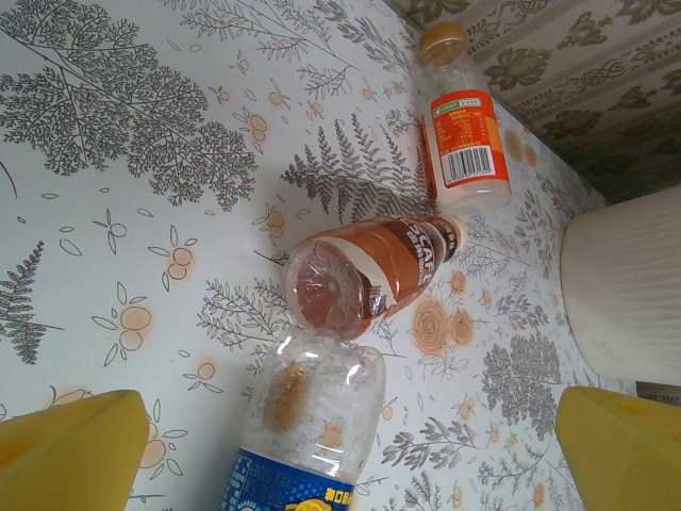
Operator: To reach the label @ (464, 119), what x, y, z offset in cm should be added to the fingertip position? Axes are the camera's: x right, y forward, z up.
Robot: [9.0, 22.1, 13.8]
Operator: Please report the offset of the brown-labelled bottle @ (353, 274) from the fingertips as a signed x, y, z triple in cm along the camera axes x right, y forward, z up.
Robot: [0.3, 10.3, 2.6]
